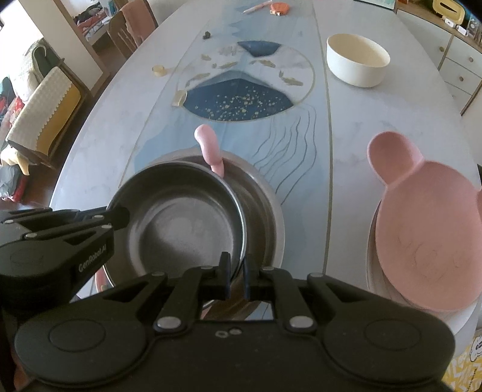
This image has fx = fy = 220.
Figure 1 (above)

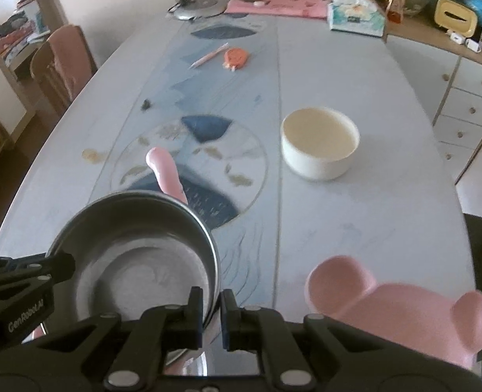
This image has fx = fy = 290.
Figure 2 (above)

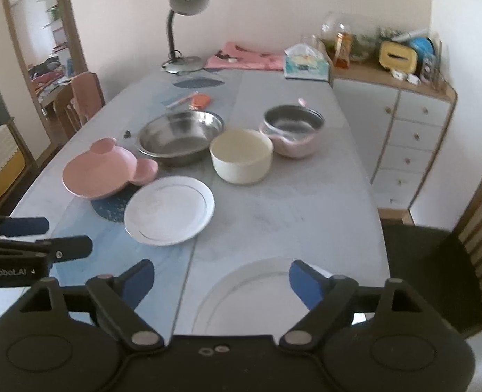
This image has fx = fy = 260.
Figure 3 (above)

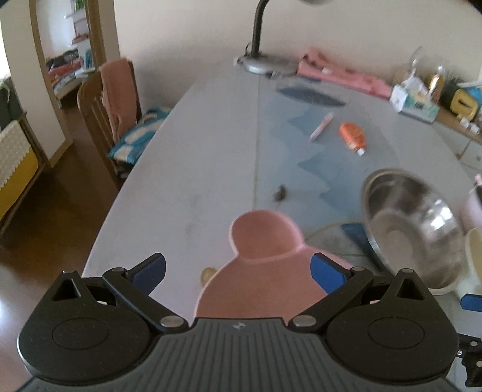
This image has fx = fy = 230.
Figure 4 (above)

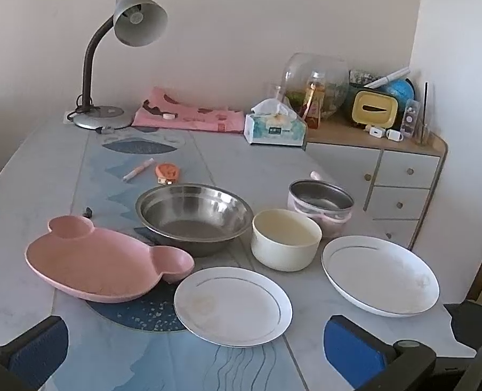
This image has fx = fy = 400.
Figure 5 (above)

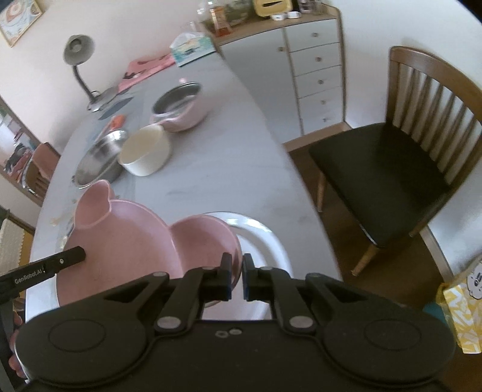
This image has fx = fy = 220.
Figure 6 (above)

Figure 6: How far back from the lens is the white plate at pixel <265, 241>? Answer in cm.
25.5 centimeters.

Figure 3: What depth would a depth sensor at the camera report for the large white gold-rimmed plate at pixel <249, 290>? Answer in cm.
30.1 centimeters.

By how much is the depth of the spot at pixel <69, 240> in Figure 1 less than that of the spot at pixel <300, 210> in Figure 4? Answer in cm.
18.9 centimeters.

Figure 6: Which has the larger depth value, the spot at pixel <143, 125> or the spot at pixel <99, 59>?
The spot at pixel <99, 59>.

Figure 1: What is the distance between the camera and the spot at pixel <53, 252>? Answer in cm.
7.5 centimeters.

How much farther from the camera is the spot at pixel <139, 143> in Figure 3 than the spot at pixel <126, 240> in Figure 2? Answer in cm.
31.1 centimeters.

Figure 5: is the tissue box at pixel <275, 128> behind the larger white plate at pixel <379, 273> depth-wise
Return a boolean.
True

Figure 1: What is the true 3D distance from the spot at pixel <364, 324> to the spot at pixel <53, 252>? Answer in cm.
12.2 centimeters.

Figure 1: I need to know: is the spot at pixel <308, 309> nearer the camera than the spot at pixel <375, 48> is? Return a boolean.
True

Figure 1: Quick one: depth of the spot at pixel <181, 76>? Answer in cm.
36.9 centimeters.

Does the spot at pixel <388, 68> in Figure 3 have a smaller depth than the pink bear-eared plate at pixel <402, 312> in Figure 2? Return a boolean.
False

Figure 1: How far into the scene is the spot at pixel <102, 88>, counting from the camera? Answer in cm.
171.9 centimeters.

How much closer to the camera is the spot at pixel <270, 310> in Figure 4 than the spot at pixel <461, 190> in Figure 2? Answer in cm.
94.6 centimeters.

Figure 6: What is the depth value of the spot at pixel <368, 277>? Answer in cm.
83.2 centimeters.

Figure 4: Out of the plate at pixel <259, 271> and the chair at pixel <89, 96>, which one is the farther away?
The chair.

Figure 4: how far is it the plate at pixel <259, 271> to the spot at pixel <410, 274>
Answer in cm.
14.5 centimeters.

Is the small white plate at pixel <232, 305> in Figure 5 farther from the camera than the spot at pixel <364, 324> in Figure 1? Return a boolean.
True

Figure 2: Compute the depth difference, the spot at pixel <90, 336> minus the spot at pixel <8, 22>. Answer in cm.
-234.7 centimeters.

